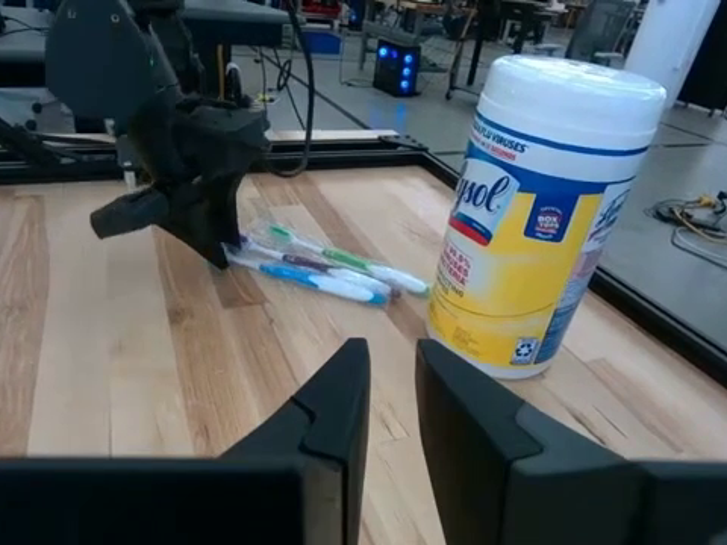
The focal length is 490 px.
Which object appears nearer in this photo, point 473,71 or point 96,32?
point 96,32

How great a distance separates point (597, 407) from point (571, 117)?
21.2 centimetres

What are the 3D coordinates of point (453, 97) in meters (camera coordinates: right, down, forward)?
(0.943, -1.842, 5.227)

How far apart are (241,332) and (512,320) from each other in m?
0.202

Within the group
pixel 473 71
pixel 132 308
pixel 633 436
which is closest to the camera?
pixel 633 436

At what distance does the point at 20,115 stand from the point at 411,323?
0.783 meters

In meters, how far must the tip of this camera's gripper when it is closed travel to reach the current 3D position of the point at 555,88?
0.228

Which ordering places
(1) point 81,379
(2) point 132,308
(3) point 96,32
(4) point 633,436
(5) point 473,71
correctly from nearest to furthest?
(3) point 96,32, (1) point 81,379, (4) point 633,436, (2) point 132,308, (5) point 473,71

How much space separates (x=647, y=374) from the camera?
1.330 ft

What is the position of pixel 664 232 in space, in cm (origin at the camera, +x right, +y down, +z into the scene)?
(177.7, -23.8, 297.0)

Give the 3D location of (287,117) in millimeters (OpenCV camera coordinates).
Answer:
(-607, -1226, 3873)

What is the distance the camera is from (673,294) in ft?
7.700

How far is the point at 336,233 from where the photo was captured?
1.782 feet

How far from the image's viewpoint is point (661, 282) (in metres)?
2.434

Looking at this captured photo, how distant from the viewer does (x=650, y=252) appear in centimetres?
272.2

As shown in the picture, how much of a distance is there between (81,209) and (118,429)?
1.031ft

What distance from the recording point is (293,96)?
14.806 ft

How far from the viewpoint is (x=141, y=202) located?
0.351m

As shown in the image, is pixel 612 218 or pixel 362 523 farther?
pixel 612 218

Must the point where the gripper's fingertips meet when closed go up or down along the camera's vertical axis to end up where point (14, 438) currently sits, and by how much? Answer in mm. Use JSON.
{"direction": "down", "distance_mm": 77}

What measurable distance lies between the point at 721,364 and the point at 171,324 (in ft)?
1.449

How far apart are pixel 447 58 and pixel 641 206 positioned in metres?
3.321

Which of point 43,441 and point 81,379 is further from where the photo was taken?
point 81,379

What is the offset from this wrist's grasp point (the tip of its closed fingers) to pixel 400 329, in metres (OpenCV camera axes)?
(0.024, 0.028, 0.304)

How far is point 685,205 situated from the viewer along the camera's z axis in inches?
130.79

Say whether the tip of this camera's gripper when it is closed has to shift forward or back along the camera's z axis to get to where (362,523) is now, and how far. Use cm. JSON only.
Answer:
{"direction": "forward", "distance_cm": 15.3}

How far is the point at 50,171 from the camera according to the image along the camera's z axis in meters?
0.556
